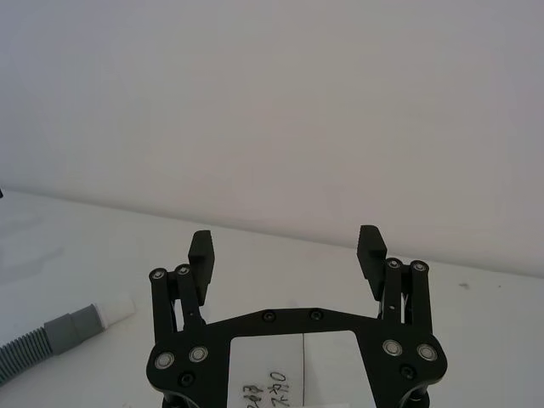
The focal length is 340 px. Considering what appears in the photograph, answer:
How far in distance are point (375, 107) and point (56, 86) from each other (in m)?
0.363

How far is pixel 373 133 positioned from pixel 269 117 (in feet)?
0.351

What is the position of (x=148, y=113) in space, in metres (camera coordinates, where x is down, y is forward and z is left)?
(-0.104, 0.381, 0.143)

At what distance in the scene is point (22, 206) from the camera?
1.366 feet

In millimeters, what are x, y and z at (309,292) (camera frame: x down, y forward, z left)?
(83, 312, -34)

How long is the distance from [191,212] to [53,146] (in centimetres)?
20.4

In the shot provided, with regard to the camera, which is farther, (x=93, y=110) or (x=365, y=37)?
(x=93, y=110)

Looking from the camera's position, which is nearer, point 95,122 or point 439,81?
point 439,81

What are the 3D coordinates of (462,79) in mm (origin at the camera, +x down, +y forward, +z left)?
(-109, 288, -165)

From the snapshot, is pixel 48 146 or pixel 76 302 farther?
pixel 48 146

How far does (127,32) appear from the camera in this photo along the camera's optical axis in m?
0.340

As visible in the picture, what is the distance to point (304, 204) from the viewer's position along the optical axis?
387 millimetres

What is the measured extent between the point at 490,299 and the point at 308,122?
0.245 m

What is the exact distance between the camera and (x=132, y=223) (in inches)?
15.77

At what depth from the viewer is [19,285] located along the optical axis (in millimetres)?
309

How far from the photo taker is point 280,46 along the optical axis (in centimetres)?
31.0

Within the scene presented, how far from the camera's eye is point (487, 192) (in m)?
0.331

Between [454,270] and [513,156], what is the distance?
0.411 ft

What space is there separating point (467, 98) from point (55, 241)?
44.0cm

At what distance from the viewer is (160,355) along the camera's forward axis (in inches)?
4.10

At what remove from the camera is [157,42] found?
33.7 centimetres
